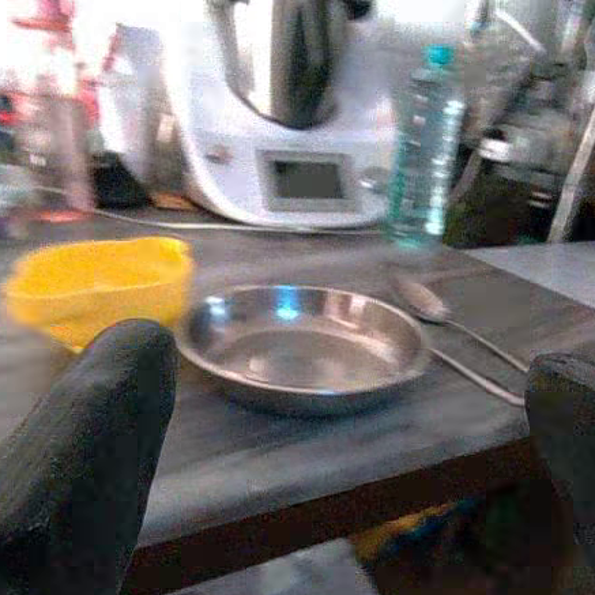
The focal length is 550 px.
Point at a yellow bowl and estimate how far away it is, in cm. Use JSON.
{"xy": [71, 300], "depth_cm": 30.3}
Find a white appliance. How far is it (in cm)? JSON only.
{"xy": [259, 170], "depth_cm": 66.4}
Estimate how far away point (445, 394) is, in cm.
35.7
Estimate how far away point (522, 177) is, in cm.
86.1
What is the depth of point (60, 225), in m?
0.64
